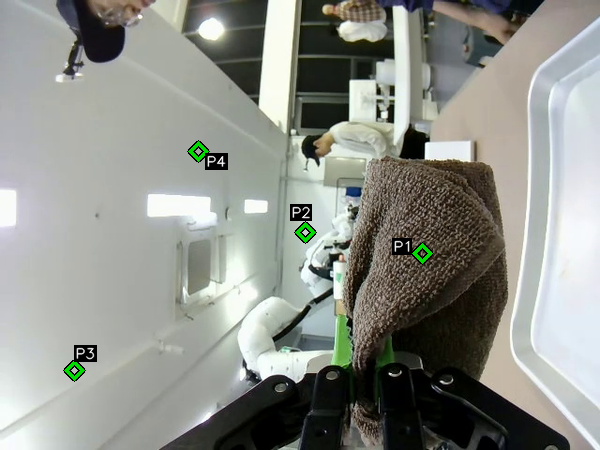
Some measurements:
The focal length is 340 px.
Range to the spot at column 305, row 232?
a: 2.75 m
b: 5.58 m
b
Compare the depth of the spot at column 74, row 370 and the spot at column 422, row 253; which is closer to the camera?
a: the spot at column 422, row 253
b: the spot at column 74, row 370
a
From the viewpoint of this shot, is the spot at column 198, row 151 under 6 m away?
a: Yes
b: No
a
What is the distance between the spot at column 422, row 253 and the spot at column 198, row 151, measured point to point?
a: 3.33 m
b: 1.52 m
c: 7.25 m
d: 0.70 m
a
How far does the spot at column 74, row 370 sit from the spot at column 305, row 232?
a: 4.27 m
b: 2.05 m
a
